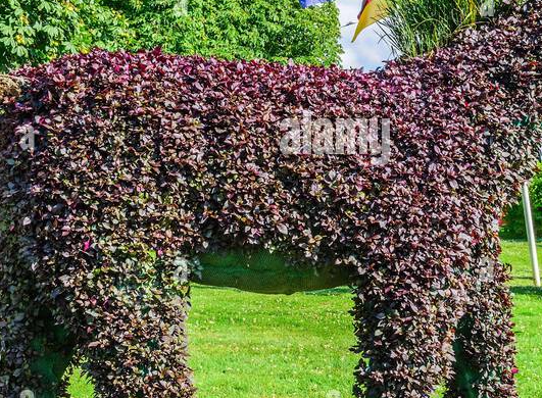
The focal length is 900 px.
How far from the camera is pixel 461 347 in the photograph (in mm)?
6179

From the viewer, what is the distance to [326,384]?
998cm

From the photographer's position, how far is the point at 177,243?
5.45 metres

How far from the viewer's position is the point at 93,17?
18.6 meters

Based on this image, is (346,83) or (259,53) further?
(259,53)

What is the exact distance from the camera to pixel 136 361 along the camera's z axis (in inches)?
211

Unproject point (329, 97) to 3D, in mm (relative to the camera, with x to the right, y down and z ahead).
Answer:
(371, -642, 5635)

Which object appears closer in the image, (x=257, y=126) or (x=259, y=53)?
(x=257, y=126)

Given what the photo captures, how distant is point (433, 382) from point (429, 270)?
710 mm

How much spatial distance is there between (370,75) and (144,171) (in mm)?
1636

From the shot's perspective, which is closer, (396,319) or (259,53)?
(396,319)

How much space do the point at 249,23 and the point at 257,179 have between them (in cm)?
2259

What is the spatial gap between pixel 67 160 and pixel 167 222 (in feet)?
2.25

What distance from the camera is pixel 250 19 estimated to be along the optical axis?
91.4ft

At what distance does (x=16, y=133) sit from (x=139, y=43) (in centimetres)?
1624

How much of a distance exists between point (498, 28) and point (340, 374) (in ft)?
18.3

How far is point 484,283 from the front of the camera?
603 cm

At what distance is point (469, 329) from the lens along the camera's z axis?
614 cm

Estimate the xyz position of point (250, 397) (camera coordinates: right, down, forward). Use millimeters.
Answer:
(-201, 2035, 9249)

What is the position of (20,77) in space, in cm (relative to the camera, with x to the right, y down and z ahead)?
(-156, -76, 571)

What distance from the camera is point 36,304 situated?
5.58 meters
